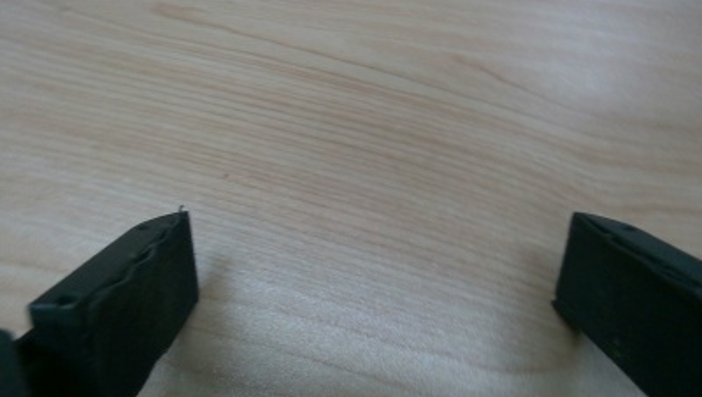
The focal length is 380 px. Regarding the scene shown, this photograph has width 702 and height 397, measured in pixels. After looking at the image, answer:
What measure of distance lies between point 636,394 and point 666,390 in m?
0.032

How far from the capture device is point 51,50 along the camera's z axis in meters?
0.136

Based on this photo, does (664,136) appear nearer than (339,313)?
No

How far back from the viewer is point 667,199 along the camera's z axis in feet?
0.372

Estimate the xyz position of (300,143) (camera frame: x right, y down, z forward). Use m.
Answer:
(-0.016, -0.017, 0.119)

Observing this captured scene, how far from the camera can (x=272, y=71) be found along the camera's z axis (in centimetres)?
13.3

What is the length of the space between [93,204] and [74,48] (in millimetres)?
69

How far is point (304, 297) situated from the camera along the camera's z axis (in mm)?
97

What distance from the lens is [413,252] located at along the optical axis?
0.104 m

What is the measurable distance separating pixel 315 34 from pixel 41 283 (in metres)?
0.116

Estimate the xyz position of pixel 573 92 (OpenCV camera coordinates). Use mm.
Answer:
(76, -36, 132)

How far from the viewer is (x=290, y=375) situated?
89mm

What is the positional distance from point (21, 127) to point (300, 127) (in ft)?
0.295

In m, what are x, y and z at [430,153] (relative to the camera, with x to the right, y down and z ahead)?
(0.025, -0.014, 0.119)

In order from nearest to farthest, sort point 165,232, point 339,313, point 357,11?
point 165,232 < point 339,313 < point 357,11

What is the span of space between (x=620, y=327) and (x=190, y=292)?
9.1cm

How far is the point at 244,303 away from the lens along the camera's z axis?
96 millimetres

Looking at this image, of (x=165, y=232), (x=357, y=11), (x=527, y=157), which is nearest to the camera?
(x=165, y=232)

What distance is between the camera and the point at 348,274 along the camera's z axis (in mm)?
100

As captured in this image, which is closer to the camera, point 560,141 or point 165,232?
point 165,232

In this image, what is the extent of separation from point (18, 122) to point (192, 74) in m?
0.057

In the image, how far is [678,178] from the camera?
11.7 cm

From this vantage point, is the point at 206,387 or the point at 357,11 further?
the point at 357,11
